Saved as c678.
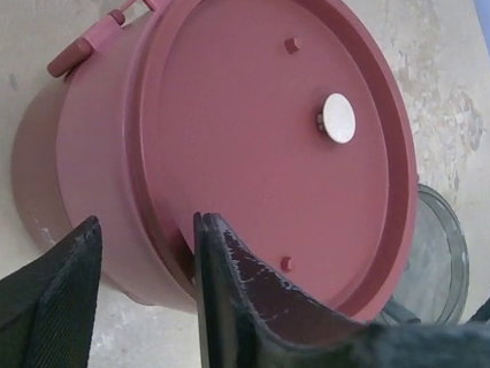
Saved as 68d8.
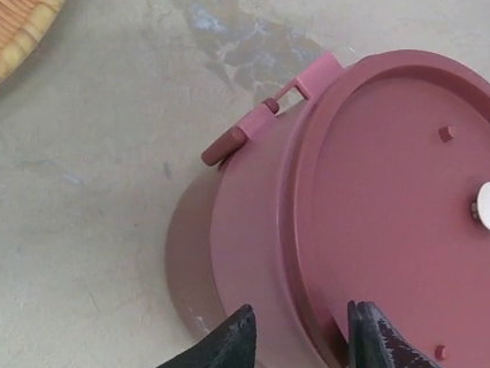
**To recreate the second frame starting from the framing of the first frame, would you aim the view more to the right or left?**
Left.

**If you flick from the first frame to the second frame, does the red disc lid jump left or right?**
Right.

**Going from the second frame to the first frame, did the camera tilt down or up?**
Down.

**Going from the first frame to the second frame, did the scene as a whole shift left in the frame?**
No.

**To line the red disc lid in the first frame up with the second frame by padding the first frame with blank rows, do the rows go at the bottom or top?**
Top.

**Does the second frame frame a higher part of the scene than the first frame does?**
Yes.

